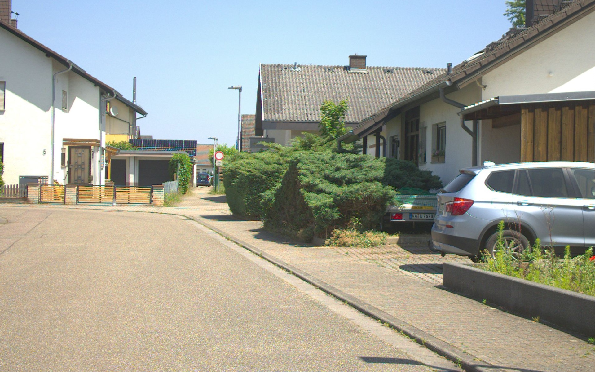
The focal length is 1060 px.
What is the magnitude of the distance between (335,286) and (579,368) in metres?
6.29

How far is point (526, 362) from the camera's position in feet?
29.5

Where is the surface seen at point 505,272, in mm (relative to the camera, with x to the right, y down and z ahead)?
(2628, 1119, 13287)

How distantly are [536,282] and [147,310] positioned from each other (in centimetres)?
433

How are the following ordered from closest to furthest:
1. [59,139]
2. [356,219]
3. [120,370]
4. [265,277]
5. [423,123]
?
[120,370] < [265,277] < [356,219] < [423,123] < [59,139]

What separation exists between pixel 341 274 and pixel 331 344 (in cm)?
651

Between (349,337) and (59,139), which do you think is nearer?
(349,337)

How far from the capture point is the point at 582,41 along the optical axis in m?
22.2

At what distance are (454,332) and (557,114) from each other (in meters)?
9.20

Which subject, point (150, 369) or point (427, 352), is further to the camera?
point (427, 352)

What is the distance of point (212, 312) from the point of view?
38.3ft

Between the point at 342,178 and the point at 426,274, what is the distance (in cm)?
789

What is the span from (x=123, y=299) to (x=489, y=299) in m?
4.38

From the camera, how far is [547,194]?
15.9 metres

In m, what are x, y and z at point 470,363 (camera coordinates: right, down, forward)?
(1.47, 1.51, 8.90)

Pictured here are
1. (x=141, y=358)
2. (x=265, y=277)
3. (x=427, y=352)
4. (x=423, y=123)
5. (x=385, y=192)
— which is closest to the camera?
(x=141, y=358)

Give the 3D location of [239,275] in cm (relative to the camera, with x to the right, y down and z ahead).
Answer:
(-85, 140, 1606)

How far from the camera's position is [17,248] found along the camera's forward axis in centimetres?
2073

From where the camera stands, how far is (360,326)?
36.6 feet

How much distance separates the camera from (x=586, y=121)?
18.9 meters

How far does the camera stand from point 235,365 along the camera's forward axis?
8484mm

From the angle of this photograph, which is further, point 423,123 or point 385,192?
point 423,123

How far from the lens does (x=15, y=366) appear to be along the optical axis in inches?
324
